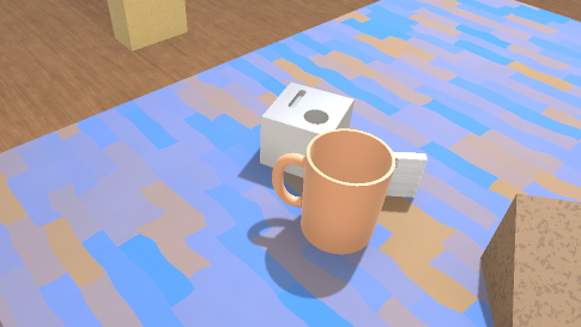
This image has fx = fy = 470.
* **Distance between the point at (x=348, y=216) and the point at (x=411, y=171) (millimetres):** 106
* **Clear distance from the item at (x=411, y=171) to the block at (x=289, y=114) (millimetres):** 50
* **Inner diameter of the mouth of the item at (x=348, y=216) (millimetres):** 66
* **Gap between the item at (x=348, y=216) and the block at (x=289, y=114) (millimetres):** 21
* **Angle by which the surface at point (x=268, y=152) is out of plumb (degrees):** 0
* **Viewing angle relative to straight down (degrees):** 49
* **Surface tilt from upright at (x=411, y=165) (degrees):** 0
